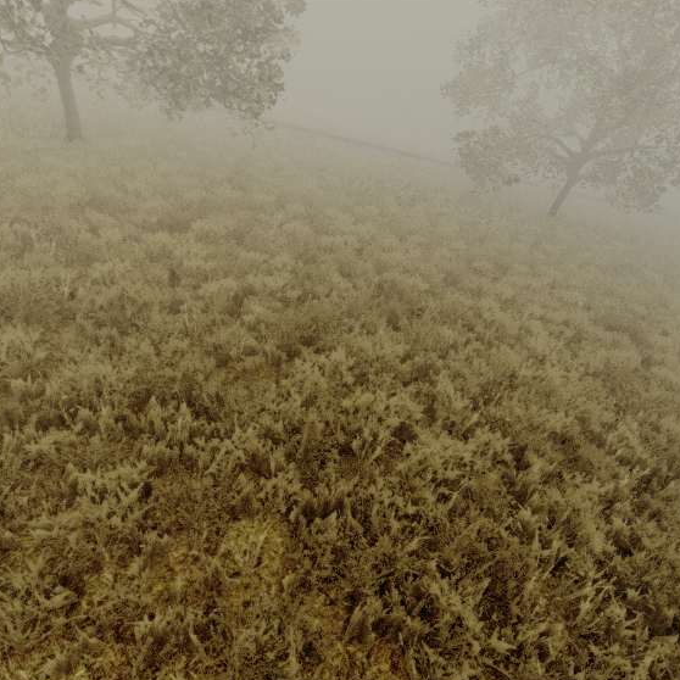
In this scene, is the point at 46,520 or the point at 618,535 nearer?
the point at 46,520

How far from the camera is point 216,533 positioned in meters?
3.44

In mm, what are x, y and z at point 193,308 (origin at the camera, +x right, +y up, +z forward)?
(-2100, 456, 5576)

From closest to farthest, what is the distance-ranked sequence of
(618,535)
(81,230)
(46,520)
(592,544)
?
1. (46,520)
2. (592,544)
3. (618,535)
4. (81,230)

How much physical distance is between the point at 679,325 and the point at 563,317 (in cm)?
453

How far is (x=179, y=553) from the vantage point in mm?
3243

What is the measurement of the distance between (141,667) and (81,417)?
7.34ft

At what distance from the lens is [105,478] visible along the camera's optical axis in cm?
329

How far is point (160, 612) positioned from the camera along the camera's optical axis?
271 cm

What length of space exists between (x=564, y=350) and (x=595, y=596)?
16.1 feet

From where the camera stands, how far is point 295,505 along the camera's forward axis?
3759 millimetres

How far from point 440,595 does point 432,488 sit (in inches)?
38.8

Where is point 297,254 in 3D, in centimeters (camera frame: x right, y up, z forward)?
(-92, 189, 844)

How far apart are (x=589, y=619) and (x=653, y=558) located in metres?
0.88

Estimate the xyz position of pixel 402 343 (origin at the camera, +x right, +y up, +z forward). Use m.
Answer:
(0.95, -0.03, 5.93)

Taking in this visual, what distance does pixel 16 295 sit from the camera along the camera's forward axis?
475 cm

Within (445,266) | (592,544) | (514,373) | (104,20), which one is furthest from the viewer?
(104,20)

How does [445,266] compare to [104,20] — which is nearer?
[445,266]

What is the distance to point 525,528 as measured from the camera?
4.03 meters

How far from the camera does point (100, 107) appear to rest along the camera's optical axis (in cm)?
1801

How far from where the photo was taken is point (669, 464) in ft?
17.7

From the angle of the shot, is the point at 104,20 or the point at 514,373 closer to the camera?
the point at 514,373
